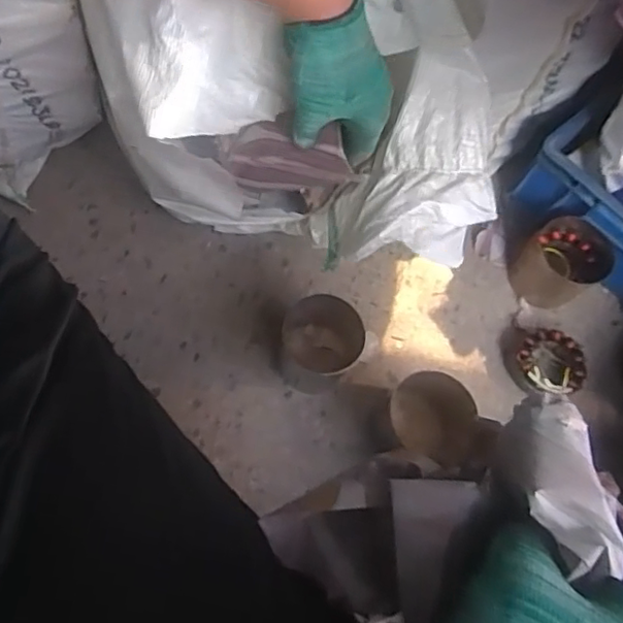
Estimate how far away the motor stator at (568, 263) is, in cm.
80.4
